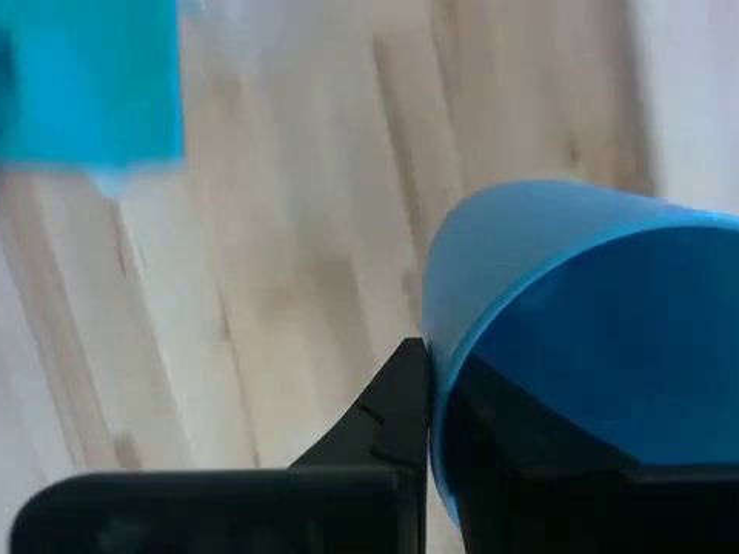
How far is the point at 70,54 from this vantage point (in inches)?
12.08

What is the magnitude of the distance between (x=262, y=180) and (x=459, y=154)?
0.442 ft

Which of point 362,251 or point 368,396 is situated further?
point 362,251

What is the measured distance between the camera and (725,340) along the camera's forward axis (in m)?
0.11

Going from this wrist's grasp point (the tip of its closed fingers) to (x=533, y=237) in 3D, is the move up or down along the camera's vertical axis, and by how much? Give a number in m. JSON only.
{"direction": "up", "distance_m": 0.026}

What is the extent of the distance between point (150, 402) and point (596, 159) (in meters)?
0.35

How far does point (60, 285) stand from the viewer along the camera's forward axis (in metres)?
0.33

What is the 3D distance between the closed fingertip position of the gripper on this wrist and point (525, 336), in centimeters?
6.4

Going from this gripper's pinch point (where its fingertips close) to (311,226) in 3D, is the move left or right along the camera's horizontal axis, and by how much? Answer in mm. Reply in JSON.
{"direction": "left", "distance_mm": 54}

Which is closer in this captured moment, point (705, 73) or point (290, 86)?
point (290, 86)

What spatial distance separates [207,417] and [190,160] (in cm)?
17.0

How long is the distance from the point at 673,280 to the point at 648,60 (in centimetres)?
30.1

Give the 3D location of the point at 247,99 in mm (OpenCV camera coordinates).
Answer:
(-79, -115, 328)

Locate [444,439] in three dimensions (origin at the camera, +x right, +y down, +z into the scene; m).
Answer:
(0.013, 0.029, 0.088)

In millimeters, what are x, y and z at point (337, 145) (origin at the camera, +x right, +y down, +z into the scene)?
(-21, -88, 336)

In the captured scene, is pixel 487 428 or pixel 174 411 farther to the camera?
pixel 174 411

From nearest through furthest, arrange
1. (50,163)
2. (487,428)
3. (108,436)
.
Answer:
1. (487,428)
2. (50,163)
3. (108,436)

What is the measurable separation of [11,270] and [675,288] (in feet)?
1.19

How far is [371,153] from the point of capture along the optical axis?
339mm

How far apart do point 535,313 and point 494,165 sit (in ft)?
0.68

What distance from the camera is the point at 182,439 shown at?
34.3 cm

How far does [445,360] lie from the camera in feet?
0.28

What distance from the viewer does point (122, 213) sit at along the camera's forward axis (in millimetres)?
326

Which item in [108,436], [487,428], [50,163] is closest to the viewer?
[487,428]

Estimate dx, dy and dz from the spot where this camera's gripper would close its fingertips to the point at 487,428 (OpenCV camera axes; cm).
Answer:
(0.1, 0.4, -3.8)

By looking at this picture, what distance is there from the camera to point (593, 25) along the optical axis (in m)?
0.35

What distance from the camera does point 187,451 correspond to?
1.129 ft
